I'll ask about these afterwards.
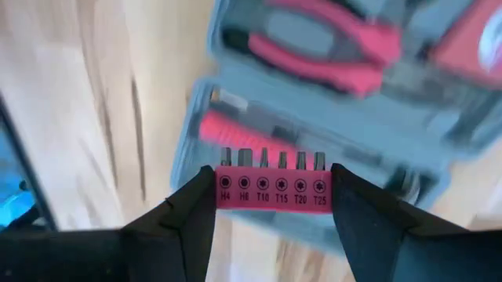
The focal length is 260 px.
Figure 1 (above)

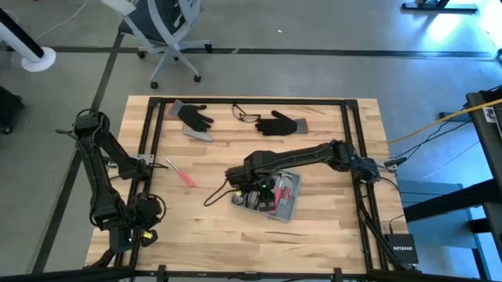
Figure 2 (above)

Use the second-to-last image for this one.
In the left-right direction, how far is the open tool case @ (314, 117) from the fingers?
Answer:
0.040 m right
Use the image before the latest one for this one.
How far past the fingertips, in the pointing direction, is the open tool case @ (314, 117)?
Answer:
0.099 m
